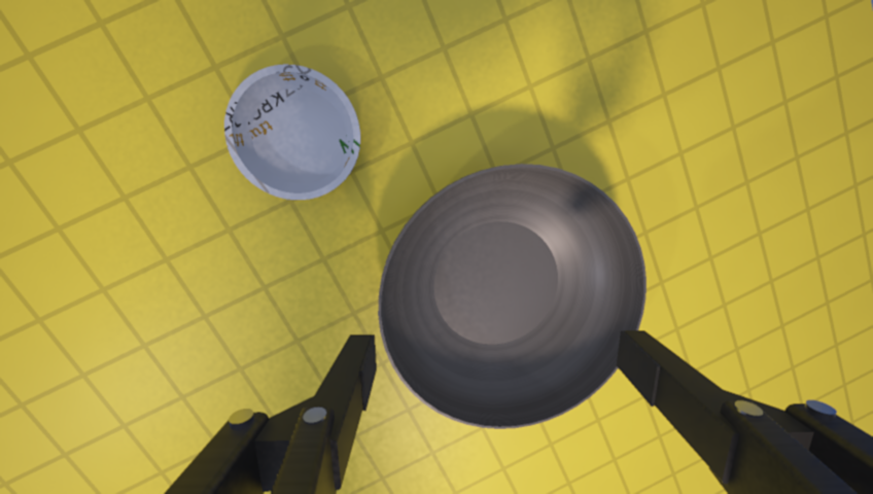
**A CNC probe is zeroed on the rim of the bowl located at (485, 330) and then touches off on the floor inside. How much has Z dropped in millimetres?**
about 30 millimeters

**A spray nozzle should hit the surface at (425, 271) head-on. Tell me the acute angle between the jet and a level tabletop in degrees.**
about 65°

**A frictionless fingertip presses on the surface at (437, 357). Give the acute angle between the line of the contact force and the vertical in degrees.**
about 34°

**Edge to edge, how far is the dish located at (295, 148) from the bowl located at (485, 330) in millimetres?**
about 31 millimeters

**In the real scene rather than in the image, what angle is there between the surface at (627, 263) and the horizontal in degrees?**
about 76°

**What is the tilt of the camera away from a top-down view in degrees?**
about 13°

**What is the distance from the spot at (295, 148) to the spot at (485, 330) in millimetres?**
about 121 millimeters

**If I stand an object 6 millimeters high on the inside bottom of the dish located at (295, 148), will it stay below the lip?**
yes

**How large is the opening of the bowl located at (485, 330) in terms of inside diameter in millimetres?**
about 111 millimeters

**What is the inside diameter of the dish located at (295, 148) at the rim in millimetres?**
about 46 millimeters

